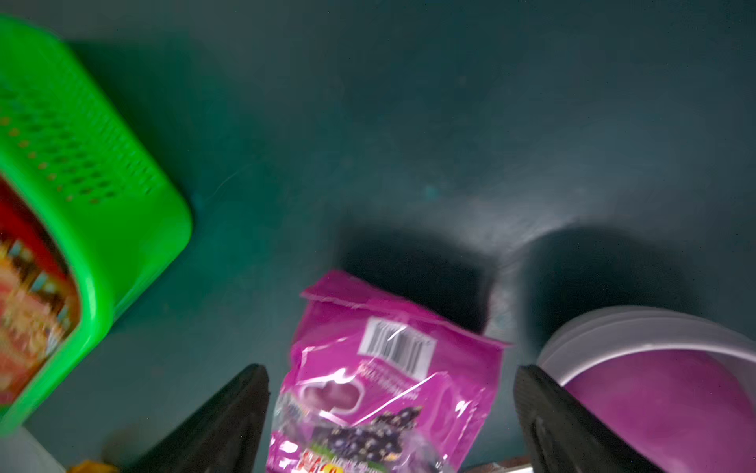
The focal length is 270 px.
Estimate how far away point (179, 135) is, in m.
0.227
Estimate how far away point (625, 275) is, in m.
0.164
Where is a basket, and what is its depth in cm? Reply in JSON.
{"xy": [111, 211], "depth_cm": 17.0}
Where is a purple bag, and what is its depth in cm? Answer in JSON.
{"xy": [387, 398], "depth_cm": 15.5}
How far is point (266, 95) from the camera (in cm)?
19.6
